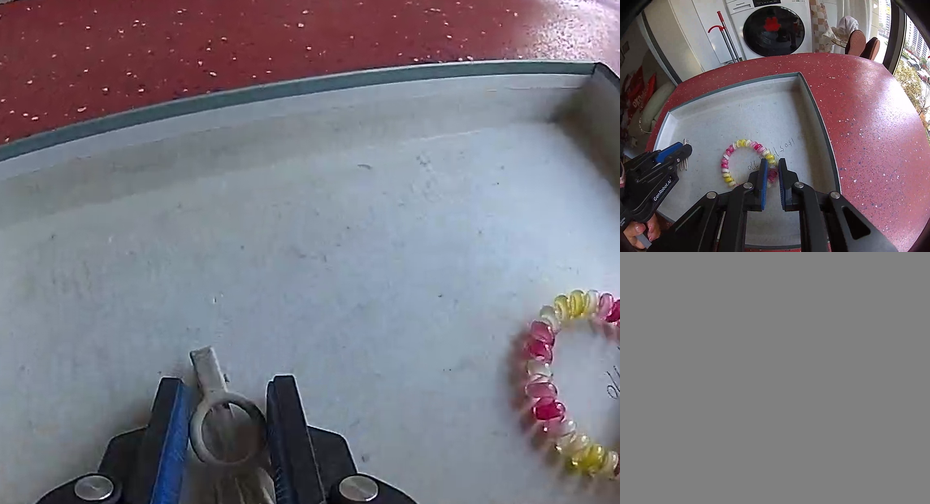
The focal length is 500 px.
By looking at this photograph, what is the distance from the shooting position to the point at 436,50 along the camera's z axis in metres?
0.25

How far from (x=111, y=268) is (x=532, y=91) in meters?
0.19

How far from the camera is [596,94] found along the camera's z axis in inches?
8.13

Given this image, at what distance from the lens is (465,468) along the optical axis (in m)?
0.12

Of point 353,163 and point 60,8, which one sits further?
point 60,8

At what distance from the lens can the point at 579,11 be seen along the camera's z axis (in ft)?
1.04

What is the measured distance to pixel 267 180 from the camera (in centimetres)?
17.3

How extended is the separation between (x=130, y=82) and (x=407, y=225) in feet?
0.46

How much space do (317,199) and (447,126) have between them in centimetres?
7.0

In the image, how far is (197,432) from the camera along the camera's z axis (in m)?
0.12

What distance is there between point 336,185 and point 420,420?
0.09m

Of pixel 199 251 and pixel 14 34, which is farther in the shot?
pixel 14 34

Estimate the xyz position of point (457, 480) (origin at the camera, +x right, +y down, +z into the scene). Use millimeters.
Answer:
(42, 61, 123)

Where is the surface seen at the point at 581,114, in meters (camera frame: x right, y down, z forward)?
(0.136, -0.067, 0.216)

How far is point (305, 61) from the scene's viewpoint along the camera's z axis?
22.9 cm

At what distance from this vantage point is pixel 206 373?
0.13 m

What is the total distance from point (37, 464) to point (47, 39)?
0.22 meters

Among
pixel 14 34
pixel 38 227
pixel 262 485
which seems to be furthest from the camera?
pixel 14 34

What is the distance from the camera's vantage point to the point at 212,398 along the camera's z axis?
0.400 feet

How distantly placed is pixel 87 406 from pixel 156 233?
0.06 meters

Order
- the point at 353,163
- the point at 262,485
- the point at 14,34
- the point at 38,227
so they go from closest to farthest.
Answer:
the point at 262,485 < the point at 38,227 < the point at 353,163 < the point at 14,34

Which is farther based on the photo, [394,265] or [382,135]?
[382,135]

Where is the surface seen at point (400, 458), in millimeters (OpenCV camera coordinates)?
(26, 54, 125)
